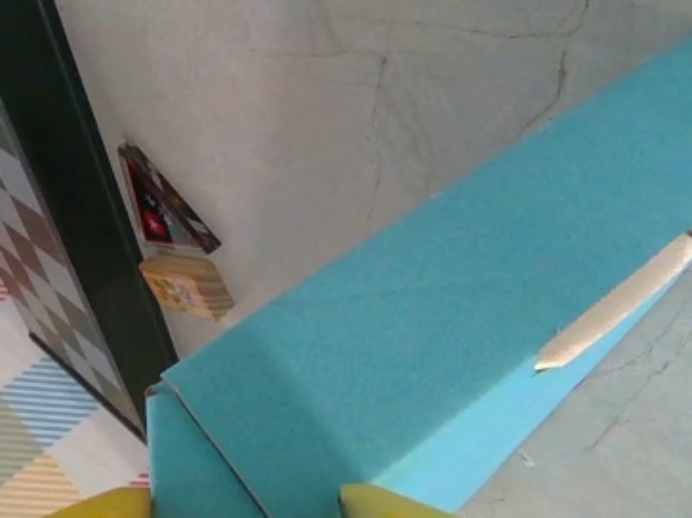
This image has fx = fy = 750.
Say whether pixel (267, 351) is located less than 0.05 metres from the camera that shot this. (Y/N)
N
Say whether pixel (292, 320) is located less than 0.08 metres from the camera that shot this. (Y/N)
N
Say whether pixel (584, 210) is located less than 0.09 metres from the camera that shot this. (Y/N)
N
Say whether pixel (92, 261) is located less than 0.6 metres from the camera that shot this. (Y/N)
Y
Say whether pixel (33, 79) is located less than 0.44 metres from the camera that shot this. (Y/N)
Y
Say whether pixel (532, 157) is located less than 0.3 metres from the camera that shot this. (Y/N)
Y
